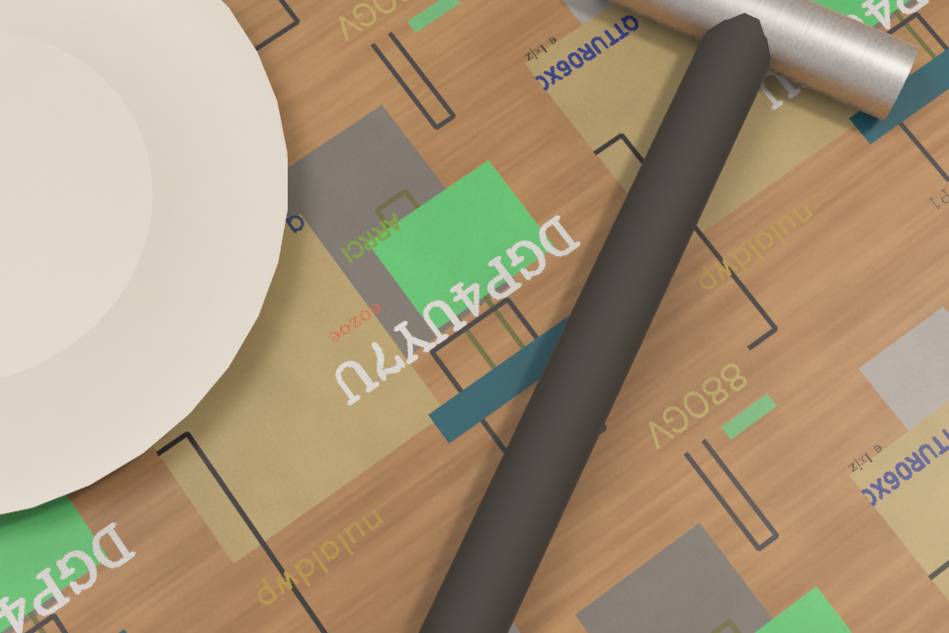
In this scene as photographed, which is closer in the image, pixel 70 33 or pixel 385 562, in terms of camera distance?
pixel 385 562

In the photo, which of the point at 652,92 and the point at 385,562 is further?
the point at 652,92

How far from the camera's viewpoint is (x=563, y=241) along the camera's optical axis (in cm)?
55.4

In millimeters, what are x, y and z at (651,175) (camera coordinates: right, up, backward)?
(58, 46, -536)

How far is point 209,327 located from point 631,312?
5.36 inches

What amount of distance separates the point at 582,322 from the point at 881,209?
11.6 centimetres

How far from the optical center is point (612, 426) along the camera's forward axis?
538mm

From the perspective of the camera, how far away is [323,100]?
1.861ft

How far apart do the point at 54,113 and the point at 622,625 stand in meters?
0.256

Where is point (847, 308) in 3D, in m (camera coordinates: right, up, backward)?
(0.125, 0.003, -0.549)

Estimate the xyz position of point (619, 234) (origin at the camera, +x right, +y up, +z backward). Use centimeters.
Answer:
(4.7, 2.6, -53.2)

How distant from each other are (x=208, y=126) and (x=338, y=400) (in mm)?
103

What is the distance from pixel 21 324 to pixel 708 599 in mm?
241

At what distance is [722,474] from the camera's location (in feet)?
1.752

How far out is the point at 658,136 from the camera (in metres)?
0.544

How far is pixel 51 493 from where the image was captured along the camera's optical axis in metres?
0.516

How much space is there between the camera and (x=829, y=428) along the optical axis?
21.18 inches

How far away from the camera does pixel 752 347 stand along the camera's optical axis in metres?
0.545

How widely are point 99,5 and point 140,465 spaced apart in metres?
0.160

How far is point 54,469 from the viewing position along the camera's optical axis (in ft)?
1.702
